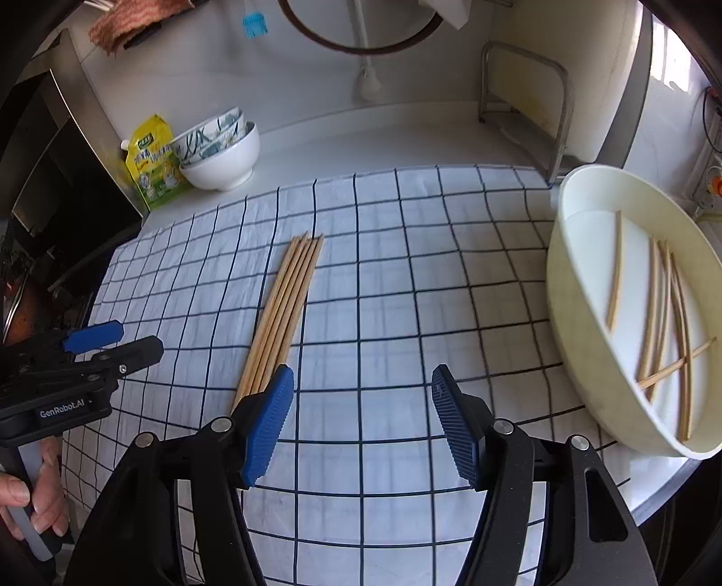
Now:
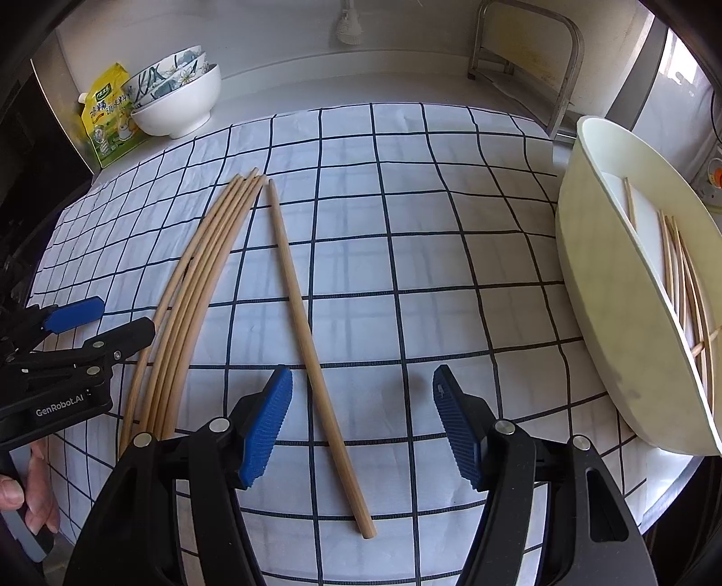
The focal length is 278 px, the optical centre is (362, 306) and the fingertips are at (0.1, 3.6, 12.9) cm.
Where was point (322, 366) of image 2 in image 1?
[362, 389]
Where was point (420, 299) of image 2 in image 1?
[437, 340]
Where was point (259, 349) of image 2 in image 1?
[322, 380]
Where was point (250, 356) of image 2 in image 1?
[315, 385]
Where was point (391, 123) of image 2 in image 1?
[413, 189]
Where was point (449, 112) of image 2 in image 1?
[461, 174]
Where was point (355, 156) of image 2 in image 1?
[385, 221]
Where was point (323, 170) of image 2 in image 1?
[361, 235]
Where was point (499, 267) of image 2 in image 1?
[497, 312]
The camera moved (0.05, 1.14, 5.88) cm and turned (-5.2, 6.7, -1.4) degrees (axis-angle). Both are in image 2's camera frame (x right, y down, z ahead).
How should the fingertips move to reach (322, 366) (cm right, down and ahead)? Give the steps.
Match in image 1: (362, 389)
Lens distortion: small
Corrected for the turn = (362, 389) rotated by (5.2, -6.7, 1.4) degrees = (328, 362)
Shift in x = 328 - 322 = 6 px, too small to triangulate
Depth ~ 12.8 cm
Right of the camera = (x - centre x) * depth / focal length = (322 - 362) * 12.8 / 278 = -1.8 cm
Down from the camera = (y - centre y) * depth / focal length = (366 - 306) * 12.8 / 278 = 2.8 cm
From the fingertips = (right, down, depth) - fingertips = (-1.8, 2.8, 12.8) - (0.1, 3.6, 12.9) = (-1.9, -0.8, -0.1) cm
Between the fingers? yes
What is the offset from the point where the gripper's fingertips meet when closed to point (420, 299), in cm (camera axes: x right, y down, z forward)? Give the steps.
Match in image 1: (437, 340)
Lens distortion: too large to triangulate
Depth ~ 14.0 cm
Right of the camera = (x - centre x) * depth / focal length = (420 - 362) * 14.0 / 278 = 2.9 cm
Down from the camera = (y - centre y) * depth / focal length = (299 - 306) * 14.0 / 278 = -0.4 cm
From the fingertips = (right, down, depth) - fingertips = (2.9, -0.4, 14.0) - (0.1, 3.6, 12.9) = (2.8, -4.0, 1.1) cm
Between the fingers? no
